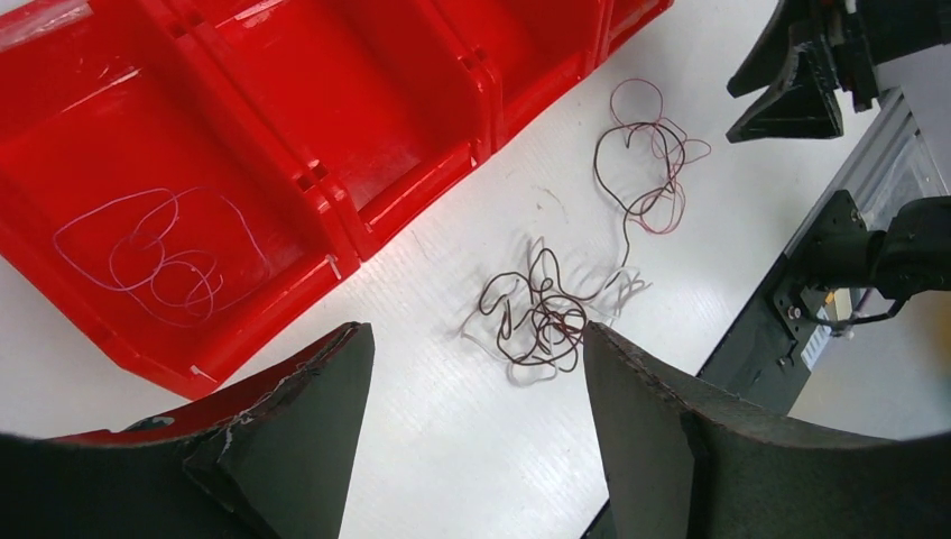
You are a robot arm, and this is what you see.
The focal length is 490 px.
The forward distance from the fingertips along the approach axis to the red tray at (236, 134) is 14.0 centimetres.
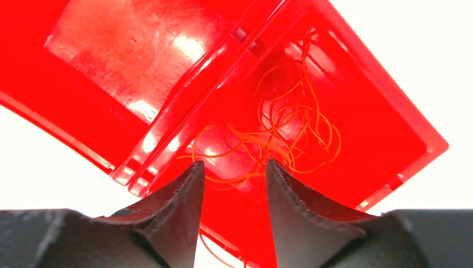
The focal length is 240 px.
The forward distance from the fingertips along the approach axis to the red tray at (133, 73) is 7.5 centimetres.
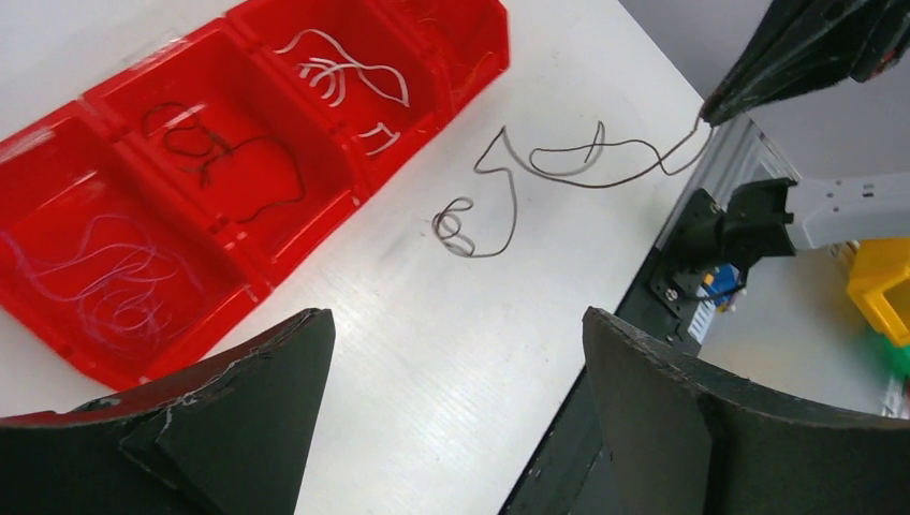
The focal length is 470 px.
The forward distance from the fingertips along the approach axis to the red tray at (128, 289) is 13.3 centimetres.
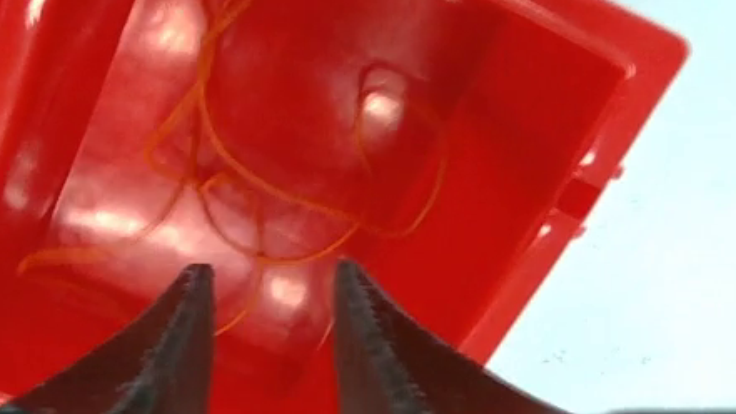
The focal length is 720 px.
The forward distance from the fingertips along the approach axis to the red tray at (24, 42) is 2.4 centimetres.
